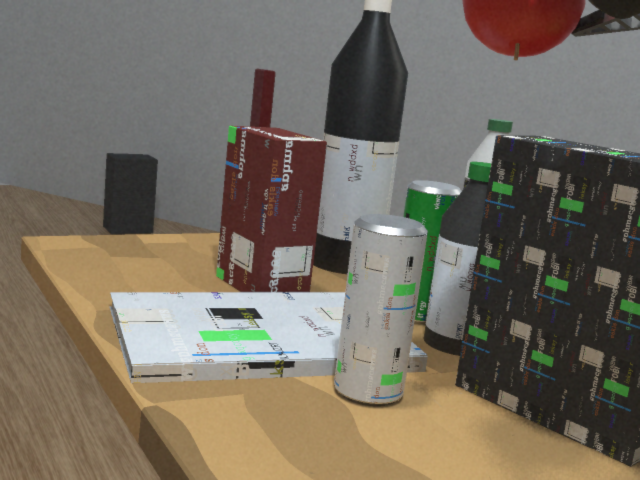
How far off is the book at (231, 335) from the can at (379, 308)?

Approx. 15 centimetres.

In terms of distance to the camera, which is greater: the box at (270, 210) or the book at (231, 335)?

The box.

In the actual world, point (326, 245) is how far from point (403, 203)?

Approx. 290 centimetres.

